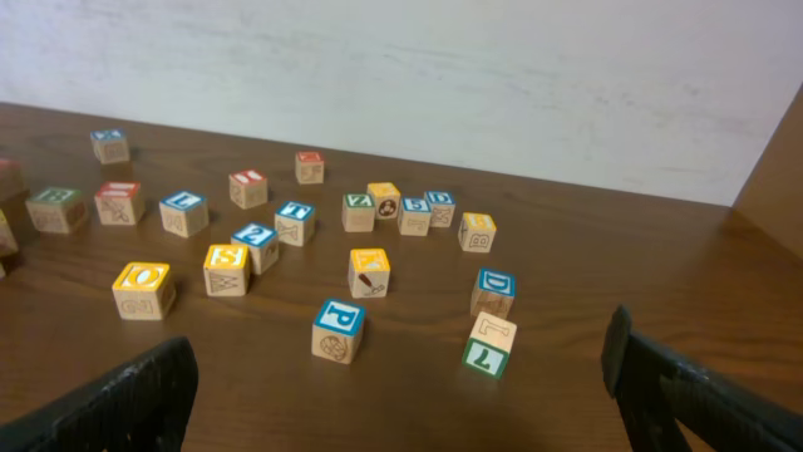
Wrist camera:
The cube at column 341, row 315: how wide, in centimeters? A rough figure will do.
Looks like 3 centimeters.

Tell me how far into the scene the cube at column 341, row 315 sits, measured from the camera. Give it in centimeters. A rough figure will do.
Approximately 29 centimeters.

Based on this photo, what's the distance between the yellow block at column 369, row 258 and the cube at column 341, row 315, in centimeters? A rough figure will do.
Best guess: 7 centimeters.

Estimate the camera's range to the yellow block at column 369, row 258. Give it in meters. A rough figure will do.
It's about 0.34 meters away.

